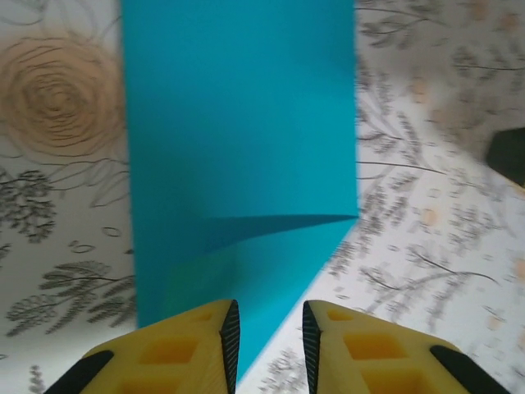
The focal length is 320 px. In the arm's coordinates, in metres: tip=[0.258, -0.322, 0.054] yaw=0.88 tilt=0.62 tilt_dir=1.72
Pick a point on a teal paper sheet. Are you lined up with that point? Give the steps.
Teal paper sheet: at (239, 86)
Where the gripper would land, going straight down: (230, 284)
Offset right in the picture ≈ 0.004 m
Offset up in the picture ≈ 0.078 m
Picture right, in the arm's axes = (cos(yaw), sin(yaw)) = (cos(0.88), sin(0.88)) = (0.637, 0.771)
Picture up, in the arm's axes = (-sin(yaw), cos(yaw)) = (-0.771, 0.637)
Move = offset right * picture right + offset up * picture up = 0.004 * (0.637, 0.771) + 0.078 * (-0.771, 0.637) = (-0.058, 0.053) m
New position = tip + move = (0.258, -0.322) + (-0.058, 0.053) = (0.200, -0.269) m
Length of the move = sqrt((-0.058)^2 + 0.053^2) = 0.079 m
Lined up (within 0.02 m)? 0.079 >= 0.02, so no
